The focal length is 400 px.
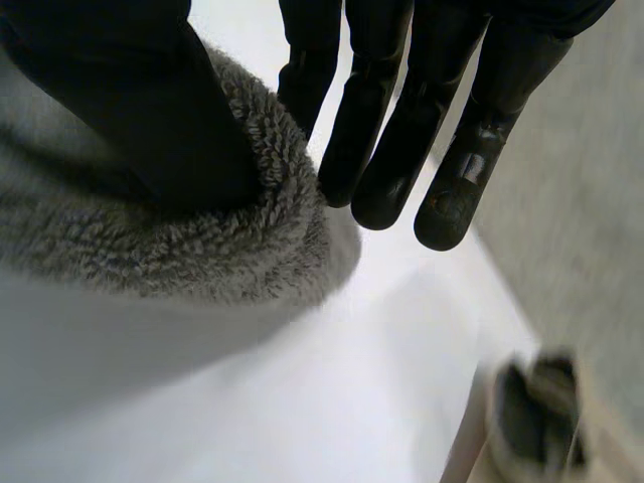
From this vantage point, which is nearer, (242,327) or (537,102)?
(242,327)

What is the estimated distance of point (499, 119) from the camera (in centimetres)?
11.7

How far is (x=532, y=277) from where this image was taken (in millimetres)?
610

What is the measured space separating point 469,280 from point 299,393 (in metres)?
0.358

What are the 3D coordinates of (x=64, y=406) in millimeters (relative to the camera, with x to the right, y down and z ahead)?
(-92, 61, 143)

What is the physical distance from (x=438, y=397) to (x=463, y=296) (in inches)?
6.87

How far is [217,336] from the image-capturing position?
20.2 centimetres

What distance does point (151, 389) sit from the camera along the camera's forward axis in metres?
0.166

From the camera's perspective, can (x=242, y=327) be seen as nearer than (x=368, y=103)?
No

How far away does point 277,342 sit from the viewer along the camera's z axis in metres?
0.228

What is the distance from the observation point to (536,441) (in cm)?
30.1

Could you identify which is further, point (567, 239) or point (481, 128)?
point (567, 239)

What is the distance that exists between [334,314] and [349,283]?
3.7cm

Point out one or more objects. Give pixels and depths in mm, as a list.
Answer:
- khaki garment (532, 424): 312 mm

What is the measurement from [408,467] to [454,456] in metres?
0.063

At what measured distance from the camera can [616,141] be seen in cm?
52.7

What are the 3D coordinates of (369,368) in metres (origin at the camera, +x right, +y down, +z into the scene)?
(0.036, 0.091, 0.276)

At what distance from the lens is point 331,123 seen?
1.391ft
